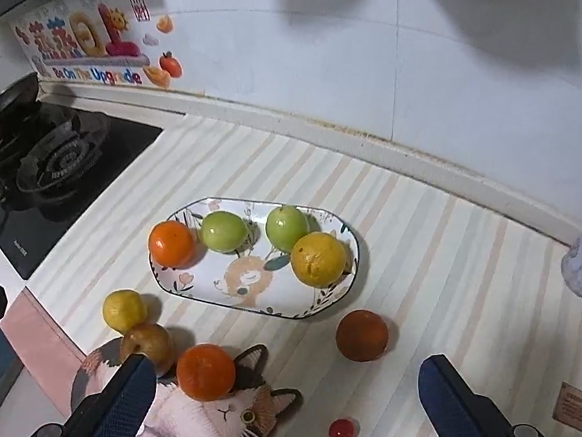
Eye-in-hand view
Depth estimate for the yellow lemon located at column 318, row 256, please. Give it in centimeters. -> 38.9 cm.
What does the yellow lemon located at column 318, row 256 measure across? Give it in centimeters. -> 6.1 cm.
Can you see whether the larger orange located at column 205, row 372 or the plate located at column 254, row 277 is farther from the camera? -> The plate.
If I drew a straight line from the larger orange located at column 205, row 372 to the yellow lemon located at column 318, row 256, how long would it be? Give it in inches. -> 6.7 in.
